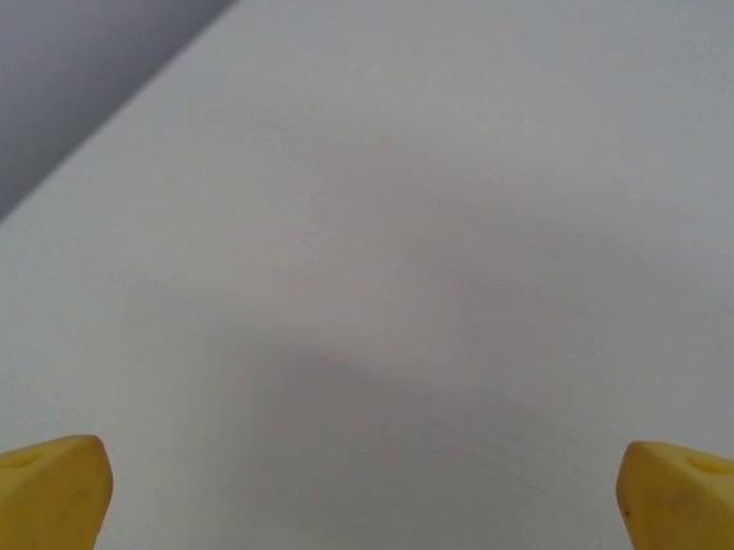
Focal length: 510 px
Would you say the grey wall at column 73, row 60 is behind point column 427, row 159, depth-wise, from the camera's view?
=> yep
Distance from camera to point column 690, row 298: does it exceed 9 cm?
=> yep
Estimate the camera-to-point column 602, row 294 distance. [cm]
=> Depth: 19.0 cm.
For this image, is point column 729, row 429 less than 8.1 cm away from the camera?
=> nope
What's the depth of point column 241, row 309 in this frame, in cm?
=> Close to 19.6 cm.
